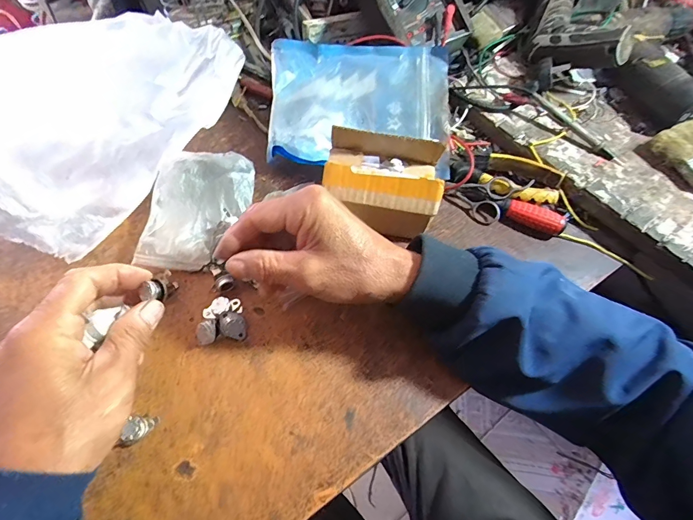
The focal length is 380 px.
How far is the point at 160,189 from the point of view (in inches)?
14.30

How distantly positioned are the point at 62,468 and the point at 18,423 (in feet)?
0.11

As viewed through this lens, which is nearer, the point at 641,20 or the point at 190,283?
the point at 190,283

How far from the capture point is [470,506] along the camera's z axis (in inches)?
20.63

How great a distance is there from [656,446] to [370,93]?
42.4 cm

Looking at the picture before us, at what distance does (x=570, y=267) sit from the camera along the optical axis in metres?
0.39

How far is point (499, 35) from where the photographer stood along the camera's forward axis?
1.837 ft

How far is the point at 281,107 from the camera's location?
407mm

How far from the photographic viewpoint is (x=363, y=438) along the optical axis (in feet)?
0.95

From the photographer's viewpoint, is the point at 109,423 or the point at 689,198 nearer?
the point at 109,423

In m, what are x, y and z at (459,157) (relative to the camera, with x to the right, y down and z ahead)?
(0.130, -0.118, 0.432)

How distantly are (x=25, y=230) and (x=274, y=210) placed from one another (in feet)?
0.68

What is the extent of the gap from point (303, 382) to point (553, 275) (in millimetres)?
218

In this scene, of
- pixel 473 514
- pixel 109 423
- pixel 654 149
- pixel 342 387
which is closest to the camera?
pixel 109 423

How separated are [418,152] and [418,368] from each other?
20.3cm

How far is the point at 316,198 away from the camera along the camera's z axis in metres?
0.25

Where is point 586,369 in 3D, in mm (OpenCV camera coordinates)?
(177, 81, 278)

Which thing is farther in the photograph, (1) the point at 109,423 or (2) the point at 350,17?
(2) the point at 350,17

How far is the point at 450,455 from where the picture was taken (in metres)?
0.56

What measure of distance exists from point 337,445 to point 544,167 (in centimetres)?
35.9

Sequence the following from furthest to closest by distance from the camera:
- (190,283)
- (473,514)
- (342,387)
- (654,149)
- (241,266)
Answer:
(473,514) → (654,149) → (190,283) → (342,387) → (241,266)

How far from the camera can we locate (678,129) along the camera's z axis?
0.43 m

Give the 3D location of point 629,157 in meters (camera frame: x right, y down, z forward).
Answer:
(0.327, -0.119, 0.435)
